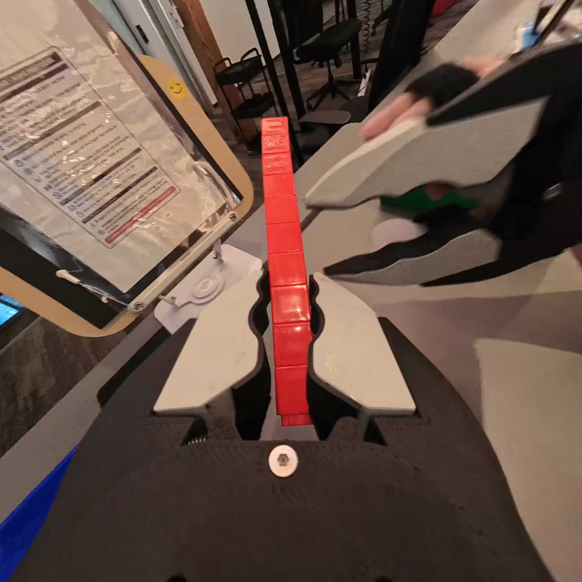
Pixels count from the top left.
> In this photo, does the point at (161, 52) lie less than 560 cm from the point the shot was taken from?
Yes
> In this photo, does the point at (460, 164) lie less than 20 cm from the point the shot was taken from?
Yes
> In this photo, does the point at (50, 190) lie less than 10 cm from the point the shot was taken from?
No
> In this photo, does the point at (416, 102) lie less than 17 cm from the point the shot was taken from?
Yes
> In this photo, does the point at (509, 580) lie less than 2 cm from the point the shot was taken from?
No
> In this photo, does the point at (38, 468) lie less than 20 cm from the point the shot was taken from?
No
